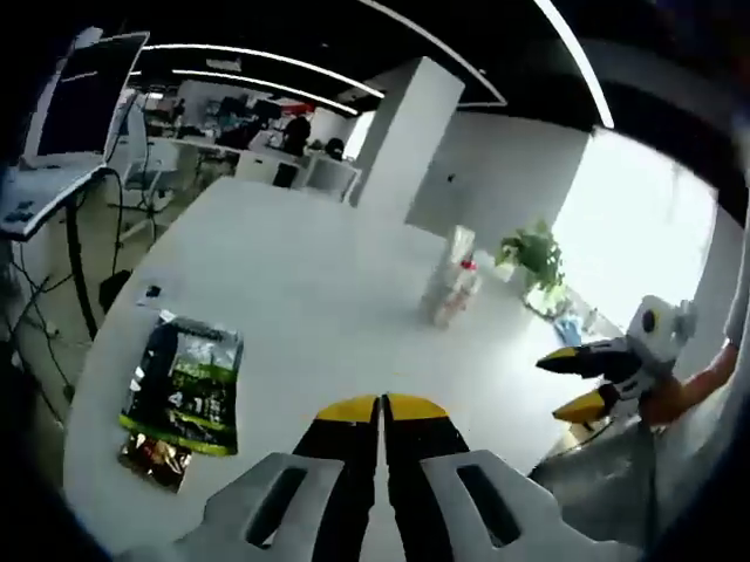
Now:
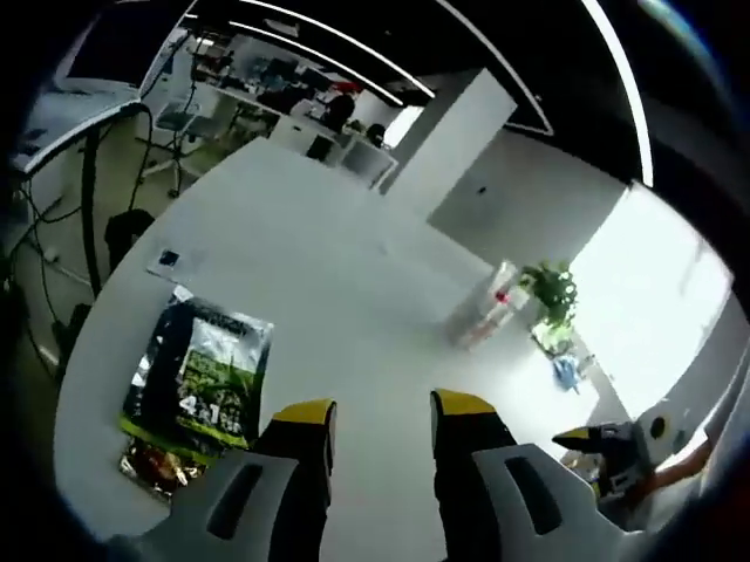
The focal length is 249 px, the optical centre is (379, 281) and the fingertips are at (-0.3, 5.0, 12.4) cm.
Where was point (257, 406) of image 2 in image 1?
[233, 395]
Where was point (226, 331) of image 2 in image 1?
[206, 339]
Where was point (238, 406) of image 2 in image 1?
[217, 397]
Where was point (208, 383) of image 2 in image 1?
[192, 381]
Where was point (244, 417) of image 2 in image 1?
[223, 405]
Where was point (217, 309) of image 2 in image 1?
[197, 324]
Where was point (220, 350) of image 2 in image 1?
[201, 354]
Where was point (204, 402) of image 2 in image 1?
[189, 396]
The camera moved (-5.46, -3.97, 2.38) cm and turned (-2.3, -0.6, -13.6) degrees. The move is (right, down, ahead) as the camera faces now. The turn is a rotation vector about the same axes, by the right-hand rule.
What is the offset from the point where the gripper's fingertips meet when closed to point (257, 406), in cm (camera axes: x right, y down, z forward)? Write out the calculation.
In image 1: (233, 395)
Lens distortion: too large to triangulate
Depth ~ 17.3 cm
Right of the camera ~ -10.4 cm
Down from the camera ~ 10.7 cm
From the fingertips = (right, down, depth) - fingertips = (-10.4, 10.7, 17.3) - (-0.3, 5.0, 12.4) = (-10.1, 5.7, 4.9) cm
Would the fingertips close on that exact spot? no
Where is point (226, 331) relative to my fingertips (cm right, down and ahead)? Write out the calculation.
In image 1: (206, 339)
Lens distortion: too large to triangulate
Depth ~ 20.6 cm
Right of the camera ~ -14.9 cm
Down from the camera ~ 4.9 cm
From the fingertips = (right, down, depth) - fingertips = (-14.9, 4.9, 20.6) - (-0.3, 5.0, 12.4) = (-14.6, -0.1, 8.2) cm
Would the fingertips close on that exact spot? no
